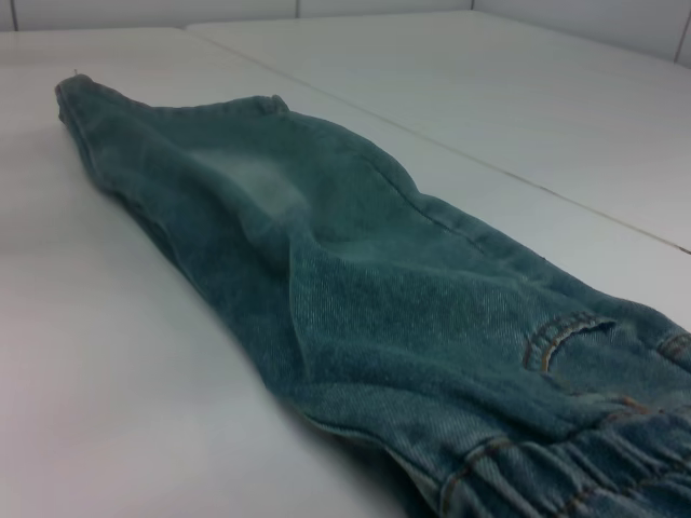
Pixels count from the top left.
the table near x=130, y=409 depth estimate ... 252 mm.
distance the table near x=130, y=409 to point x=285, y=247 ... 109 mm.
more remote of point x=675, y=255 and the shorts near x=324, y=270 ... Point x=675, y=255.
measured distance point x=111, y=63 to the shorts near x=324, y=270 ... 502 mm.
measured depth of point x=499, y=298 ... 312 mm.
